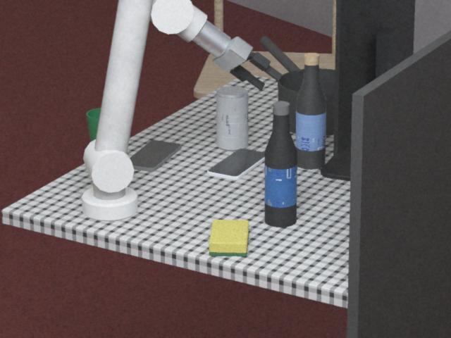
Guess how far the phone at <153, 155> is from the lens. Roughly is fine. Say it as you would aloud. Three hundred thirty-four centimetres
The point at <393, 145> further away than the point at <309, 76>? True or false? False
Between the point at <108, 337> and the point at <363, 84>, which is nearer the lens? The point at <363, 84>
As seen in the photo, which lies farther from the camera: the point at <120, 210> or the point at <75, 127>? The point at <75, 127>
Tell me if the bottle at <311, 117> is beyond 500 centimetres from the camera. True or false? False
How far is the bottle at <311, 117> to the phone at <153, 155>? Roughly is fine. Say it as you would aloud. Thirty-four centimetres
Quick one: depth of the point at <221, 244>? Roughly is fine. Say it as you would aloud. Two hundred eighty-nine centimetres
